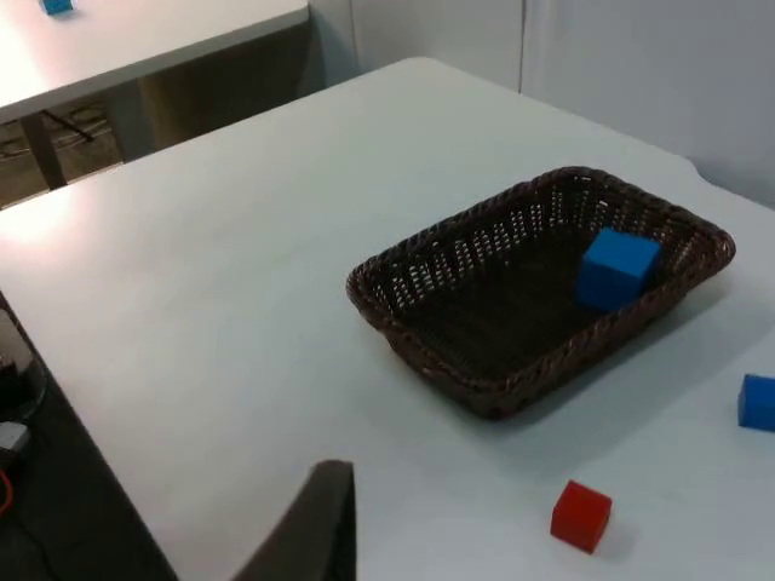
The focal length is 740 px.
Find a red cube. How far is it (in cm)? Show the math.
Pixel: (580, 517)
Opposite edges: (567, 542), (594, 489)
Apparent span = √((594 - 567)² + (542 - 489)²) = 59 px
Real span ≈ 3.9 cm
Distance = focal length × real span / apparent span = 740 × 3.9 / 59 = 48.9 cm
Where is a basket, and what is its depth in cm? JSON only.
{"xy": [362, 283], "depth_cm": 60.9}
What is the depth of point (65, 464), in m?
1.62
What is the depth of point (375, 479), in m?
0.53
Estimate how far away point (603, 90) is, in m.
0.90
